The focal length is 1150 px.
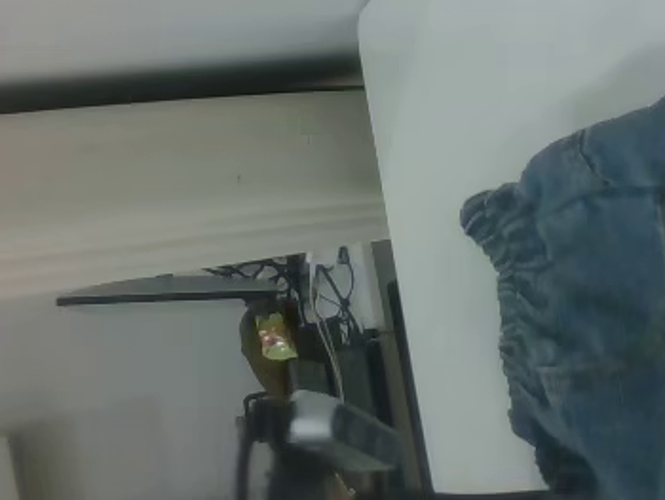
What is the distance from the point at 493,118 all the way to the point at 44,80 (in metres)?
0.427

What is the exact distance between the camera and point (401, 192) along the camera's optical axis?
840mm

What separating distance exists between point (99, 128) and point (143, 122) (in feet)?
0.108

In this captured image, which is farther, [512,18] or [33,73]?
[33,73]

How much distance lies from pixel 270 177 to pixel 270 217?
3.3 cm

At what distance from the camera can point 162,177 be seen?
0.905m

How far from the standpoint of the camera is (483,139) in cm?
64.1

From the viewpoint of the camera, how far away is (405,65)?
776 millimetres

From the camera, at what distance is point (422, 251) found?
31.72 inches

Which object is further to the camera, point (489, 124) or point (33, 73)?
point (33, 73)

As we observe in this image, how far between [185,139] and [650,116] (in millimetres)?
578

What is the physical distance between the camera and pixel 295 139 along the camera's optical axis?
0.939 metres

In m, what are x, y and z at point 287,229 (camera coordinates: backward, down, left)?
(-0.923, -0.017, 0.035)

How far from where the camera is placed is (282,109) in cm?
94.1

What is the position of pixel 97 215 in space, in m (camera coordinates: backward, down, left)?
(-0.886, -0.026, 0.175)

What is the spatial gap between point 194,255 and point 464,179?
289 millimetres

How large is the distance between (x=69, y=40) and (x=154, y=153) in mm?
123

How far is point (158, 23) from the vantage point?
804 mm

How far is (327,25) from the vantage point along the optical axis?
0.872 m

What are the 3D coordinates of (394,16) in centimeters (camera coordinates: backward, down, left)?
(-78.2, -15.8, -4.2)
